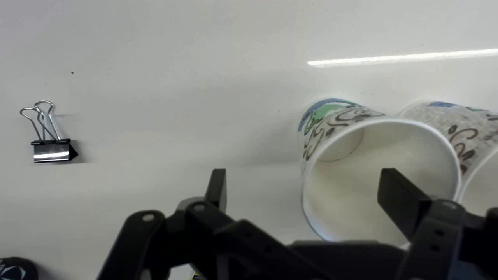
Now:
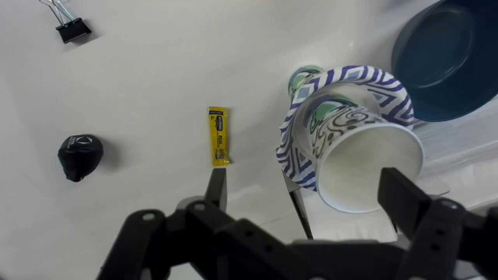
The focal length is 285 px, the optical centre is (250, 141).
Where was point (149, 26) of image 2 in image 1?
[154, 168]
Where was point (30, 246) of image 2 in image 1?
out of view
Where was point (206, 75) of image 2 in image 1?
hidden
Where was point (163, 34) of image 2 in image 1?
[168, 181]
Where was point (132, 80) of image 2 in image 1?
[109, 216]
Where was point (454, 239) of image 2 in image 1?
on the gripper
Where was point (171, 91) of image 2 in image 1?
hidden
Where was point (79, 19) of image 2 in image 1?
[67, 141]
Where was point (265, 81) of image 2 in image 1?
hidden
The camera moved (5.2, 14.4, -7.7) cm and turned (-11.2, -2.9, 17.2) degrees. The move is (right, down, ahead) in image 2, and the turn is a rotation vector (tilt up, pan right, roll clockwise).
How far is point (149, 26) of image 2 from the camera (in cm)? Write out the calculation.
Match in image 1: (154, 168)
Lens distortion: small
With the camera's turn undone = (154, 168) rotated by (11.2, 2.9, -17.2) degrees = (174, 137)
Disparity in y = 137 − 26 = 111 px
Pixels from centre = 137 − 141 = -4 px
Depth = (focal length × move down − pixels from centre × move ahead) ÷ disparity = (285 × 14.4 − (-4) × (-7.7)) ÷ 111 = (4104 − 30.8) ÷ 111 = 4073.2 ÷ 111 = 36.7 cm
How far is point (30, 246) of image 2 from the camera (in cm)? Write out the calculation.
Match in image 1: out of view, so can't triangulate
Depth by eye ≈ 55.0 cm
